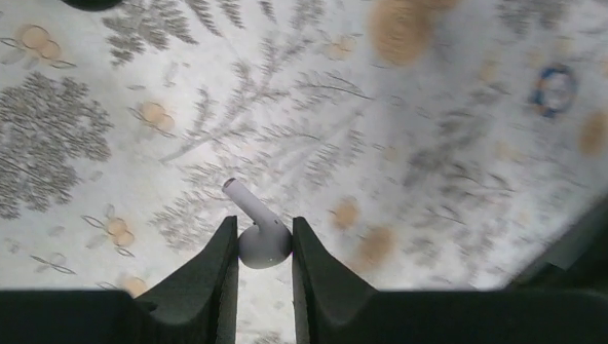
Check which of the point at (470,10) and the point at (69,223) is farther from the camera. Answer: The point at (470,10).
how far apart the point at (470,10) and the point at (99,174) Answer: 243 millimetres.
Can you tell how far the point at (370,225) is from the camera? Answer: 294 millimetres.
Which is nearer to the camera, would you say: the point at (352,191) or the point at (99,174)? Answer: The point at (99,174).
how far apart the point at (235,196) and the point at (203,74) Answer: 90 millimetres.
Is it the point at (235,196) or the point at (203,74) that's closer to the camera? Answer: The point at (235,196).
